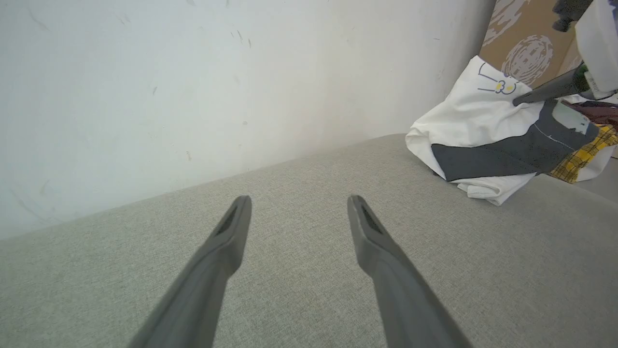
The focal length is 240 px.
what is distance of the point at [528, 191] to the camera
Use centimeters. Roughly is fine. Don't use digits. Thirty-four centimetres.
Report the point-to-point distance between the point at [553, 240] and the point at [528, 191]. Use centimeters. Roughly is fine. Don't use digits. Eleven centimetres.
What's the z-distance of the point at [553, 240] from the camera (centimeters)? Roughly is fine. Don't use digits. Twenty-five centimetres.
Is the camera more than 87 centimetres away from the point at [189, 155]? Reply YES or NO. NO.
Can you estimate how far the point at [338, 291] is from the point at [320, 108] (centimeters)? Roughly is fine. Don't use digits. Forty-nine centimetres.
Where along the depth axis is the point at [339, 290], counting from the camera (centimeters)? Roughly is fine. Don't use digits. Nineteen centimetres.
